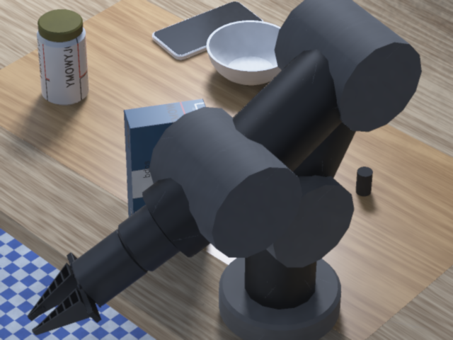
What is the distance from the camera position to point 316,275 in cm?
175.0

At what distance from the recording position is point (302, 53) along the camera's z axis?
157.2cm

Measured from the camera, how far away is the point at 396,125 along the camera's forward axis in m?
2.019

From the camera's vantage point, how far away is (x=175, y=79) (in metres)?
2.094

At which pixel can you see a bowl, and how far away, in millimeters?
(245, 52), 2129 millimeters

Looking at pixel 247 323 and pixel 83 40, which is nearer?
pixel 247 323

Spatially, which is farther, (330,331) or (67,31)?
(67,31)

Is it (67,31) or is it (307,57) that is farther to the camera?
(67,31)

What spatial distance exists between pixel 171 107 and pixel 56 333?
1336 mm

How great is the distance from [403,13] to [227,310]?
67.0cm

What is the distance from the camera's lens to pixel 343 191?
1.621 m

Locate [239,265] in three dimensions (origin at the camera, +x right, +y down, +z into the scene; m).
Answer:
(0.014, 0.105, 1.763)

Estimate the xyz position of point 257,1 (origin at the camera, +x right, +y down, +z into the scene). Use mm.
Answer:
(44, -236, 2241)

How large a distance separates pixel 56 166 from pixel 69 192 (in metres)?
0.054

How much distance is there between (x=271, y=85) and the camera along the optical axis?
5.079 ft

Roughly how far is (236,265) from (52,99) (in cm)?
41.2

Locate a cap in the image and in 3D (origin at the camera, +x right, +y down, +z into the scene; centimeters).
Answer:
(364, 181), at (16.4, 1.4, 189.5)

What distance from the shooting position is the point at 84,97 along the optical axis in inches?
80.77

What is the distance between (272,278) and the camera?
1.683m
